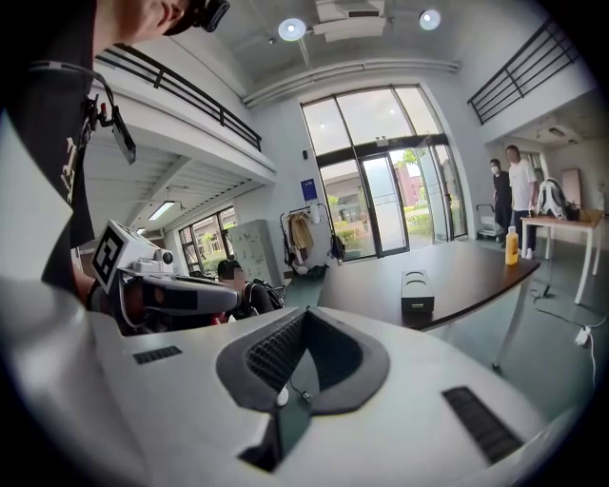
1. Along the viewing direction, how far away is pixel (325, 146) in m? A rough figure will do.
Somewhere near 3.2 metres.
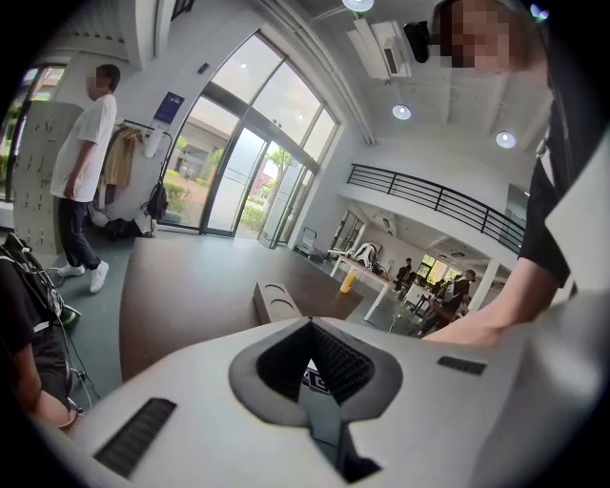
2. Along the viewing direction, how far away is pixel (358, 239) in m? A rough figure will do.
Somewhere near 7.4 metres.
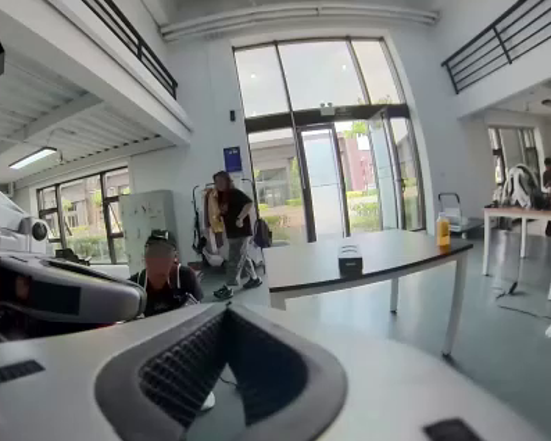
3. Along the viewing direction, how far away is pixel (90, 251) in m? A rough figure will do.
Somewhere near 3.8 metres.
